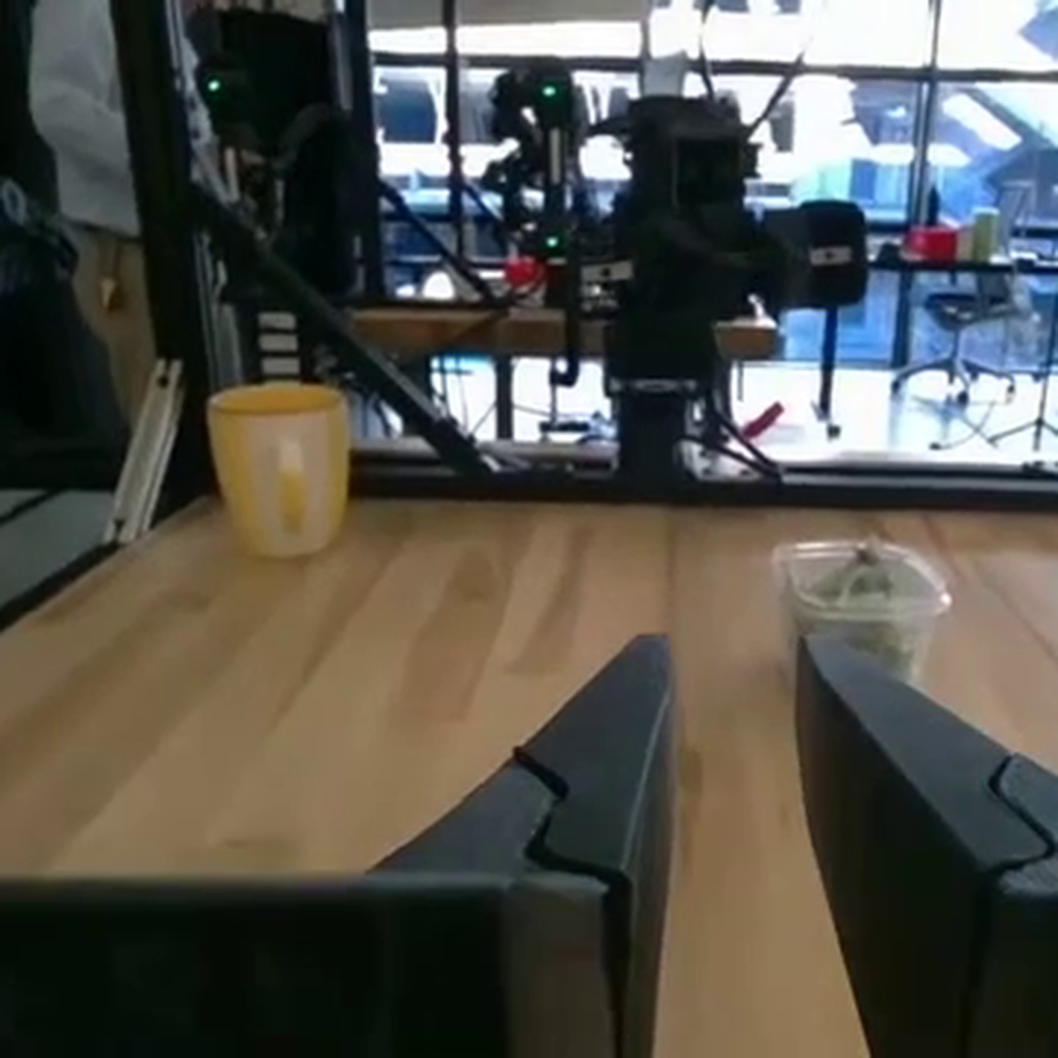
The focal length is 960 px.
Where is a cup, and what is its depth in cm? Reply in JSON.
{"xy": [274, 424], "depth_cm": 59.3}
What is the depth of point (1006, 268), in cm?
386.2
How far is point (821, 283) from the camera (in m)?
0.594
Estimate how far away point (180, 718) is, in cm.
45.0
